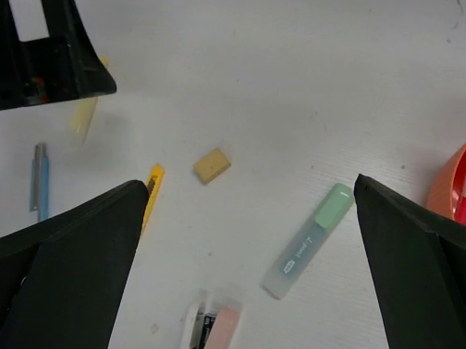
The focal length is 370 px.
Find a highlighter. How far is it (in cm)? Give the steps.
Pixel: (302, 247)
Endpoints: (269, 292), (347, 187)
Apparent size = sqrt((347 - 269)^2 + (292 - 187)^2) = 131 px
Real size: about 12.1 cm
Depth = focal length * real size / apparent size = 370 * 12.1 / 131 = 34.2 cm
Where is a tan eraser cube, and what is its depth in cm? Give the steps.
Pixel: (214, 163)
Endpoints: (198, 175), (225, 155)
Apparent size = sqrt((225 - 198)^2 + (175 - 155)^2) = 34 px
Real size: about 3.4 cm
Depth = focal length * real size / apparent size = 370 * 3.4 / 34 = 37.0 cm
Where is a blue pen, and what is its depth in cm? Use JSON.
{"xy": [40, 183], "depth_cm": 40.1}
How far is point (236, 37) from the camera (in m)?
0.435
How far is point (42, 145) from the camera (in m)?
0.423
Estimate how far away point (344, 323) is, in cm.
31.4
